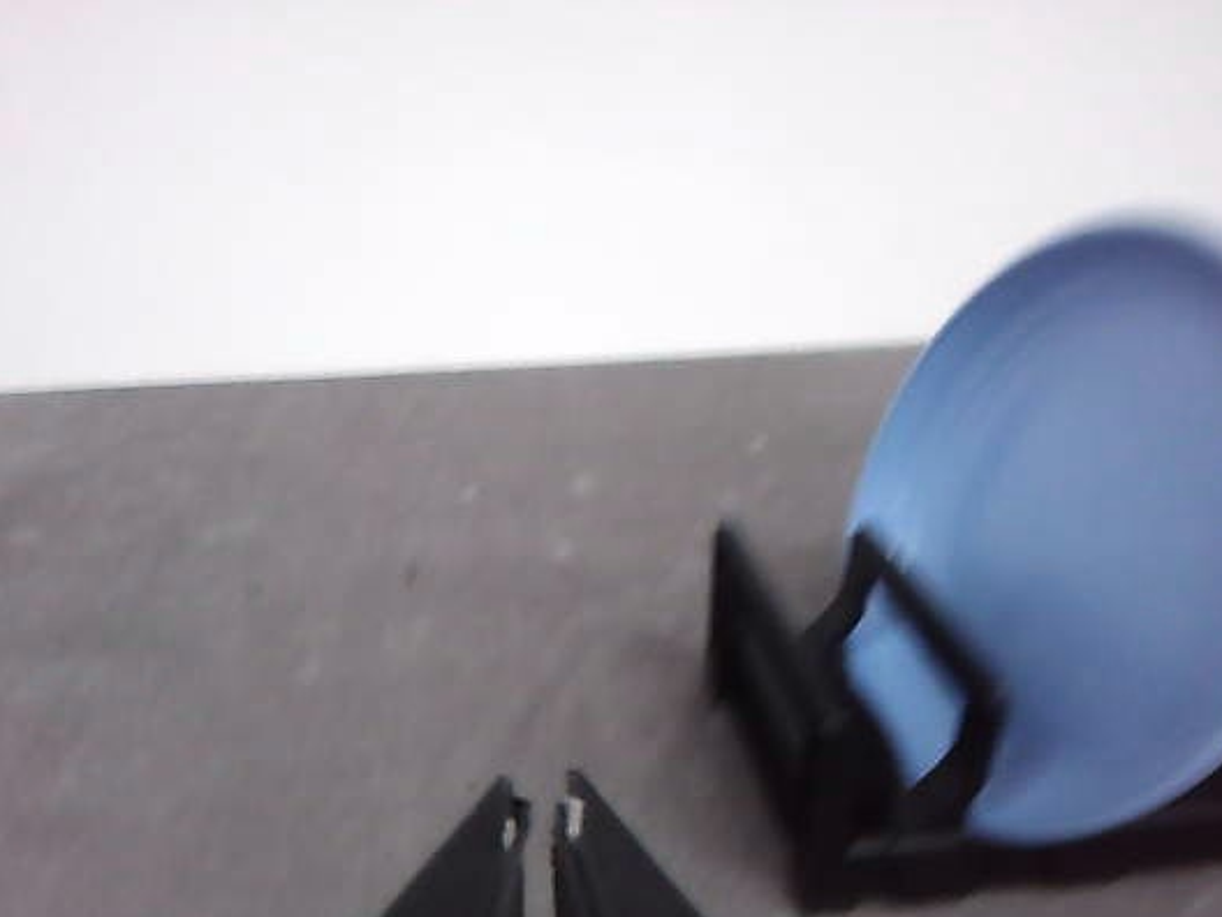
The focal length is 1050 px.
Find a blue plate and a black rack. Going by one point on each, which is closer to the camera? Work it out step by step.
Blue plate: at (1056, 475), depth: about 36.3 cm
Black rack: at (871, 834), depth: about 32.8 cm
Comparison: 32.8 < 36.3
Closer: black rack
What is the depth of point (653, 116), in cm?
67.3
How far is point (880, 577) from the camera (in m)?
0.371
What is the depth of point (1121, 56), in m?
0.672
